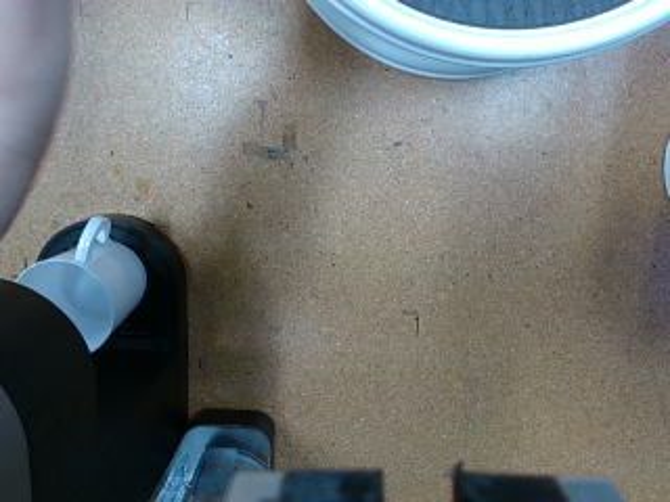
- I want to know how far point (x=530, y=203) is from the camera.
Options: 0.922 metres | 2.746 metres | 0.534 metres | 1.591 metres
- 0.534 metres
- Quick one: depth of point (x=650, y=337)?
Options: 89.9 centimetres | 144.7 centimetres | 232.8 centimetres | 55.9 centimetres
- 55.9 centimetres
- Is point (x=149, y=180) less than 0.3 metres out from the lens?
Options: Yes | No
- No
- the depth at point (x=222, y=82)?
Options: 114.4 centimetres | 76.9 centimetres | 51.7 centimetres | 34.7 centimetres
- 51.7 centimetres
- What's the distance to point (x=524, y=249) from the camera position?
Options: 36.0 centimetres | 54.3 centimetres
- 54.3 centimetres
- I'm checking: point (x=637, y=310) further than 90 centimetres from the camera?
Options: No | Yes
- No
